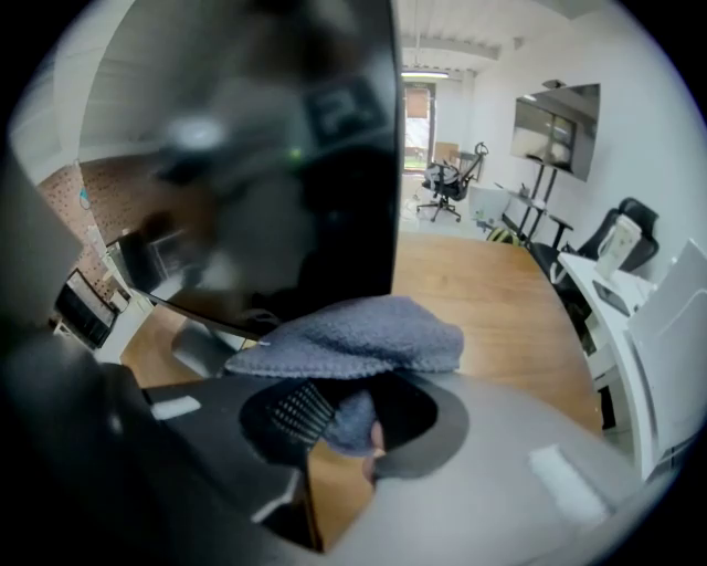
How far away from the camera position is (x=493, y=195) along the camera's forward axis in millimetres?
1753

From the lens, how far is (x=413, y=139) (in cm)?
361.7

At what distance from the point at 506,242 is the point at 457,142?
3.74 m

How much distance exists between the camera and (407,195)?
278.5 centimetres

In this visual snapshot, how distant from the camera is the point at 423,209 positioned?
2226 mm

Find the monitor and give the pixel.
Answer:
(275, 166)

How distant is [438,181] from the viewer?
1685 mm

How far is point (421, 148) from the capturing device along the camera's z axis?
3704 millimetres

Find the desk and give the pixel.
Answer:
[486, 286]

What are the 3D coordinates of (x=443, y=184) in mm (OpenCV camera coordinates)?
(1026, -1076, 1682)

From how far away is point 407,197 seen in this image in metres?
2.69

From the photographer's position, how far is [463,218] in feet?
6.57

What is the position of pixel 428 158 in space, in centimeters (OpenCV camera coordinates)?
(197.3, -321.1, 381.2)

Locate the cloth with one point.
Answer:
(354,336)

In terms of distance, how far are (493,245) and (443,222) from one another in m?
1.85
